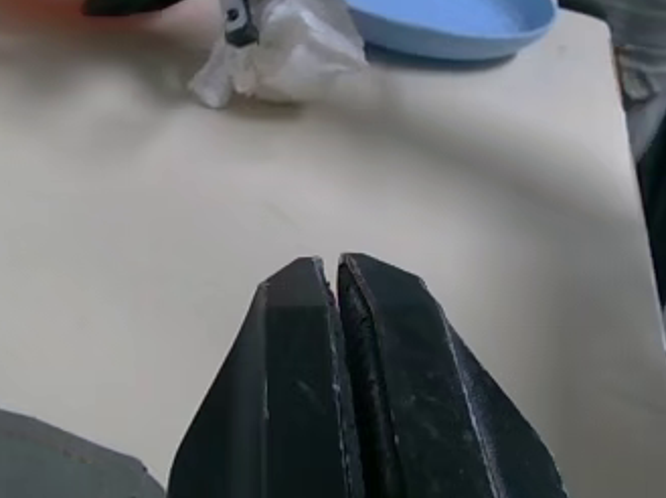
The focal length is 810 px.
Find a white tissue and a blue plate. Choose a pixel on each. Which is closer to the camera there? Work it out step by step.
White tissue: pixel (308, 45), depth ≈ 33.1 cm
Blue plate: pixel (503, 11), depth ≈ 52.7 cm
Depths: 33.1 < 52.7
Answer: white tissue
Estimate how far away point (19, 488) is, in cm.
16.2
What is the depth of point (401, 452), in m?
0.06
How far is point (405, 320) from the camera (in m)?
0.08
